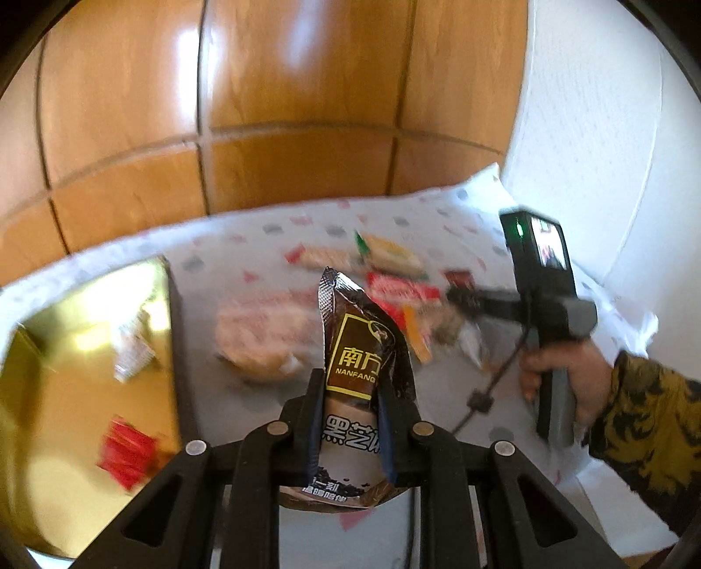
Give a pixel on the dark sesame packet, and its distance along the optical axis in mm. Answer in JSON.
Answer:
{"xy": [359, 350], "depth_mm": 109}

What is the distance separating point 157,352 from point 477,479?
0.269m

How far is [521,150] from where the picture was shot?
547mm

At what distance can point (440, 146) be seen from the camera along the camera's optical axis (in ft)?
1.716

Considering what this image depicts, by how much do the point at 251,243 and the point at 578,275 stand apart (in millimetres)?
655

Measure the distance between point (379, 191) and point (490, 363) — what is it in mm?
453

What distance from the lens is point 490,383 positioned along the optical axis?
0.223 meters

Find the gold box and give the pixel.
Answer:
(88, 394)

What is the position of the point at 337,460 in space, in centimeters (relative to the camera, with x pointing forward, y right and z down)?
(9.0, -0.4, 5.8)

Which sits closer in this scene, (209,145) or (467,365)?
(467,365)

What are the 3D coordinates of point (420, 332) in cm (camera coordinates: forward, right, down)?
(24.0, 6.6, 2.5)

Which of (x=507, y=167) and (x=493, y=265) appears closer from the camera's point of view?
(x=493, y=265)

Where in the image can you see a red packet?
[127, 451]

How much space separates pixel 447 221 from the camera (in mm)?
508

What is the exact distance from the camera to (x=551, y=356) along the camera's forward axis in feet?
0.544

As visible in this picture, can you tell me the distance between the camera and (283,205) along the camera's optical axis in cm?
48.0

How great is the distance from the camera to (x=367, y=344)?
11.0 centimetres

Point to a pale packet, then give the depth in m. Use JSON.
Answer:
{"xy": [132, 350], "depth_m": 0.187}

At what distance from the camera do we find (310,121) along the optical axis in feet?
1.345

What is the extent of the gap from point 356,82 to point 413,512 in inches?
24.00

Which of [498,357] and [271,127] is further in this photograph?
[271,127]
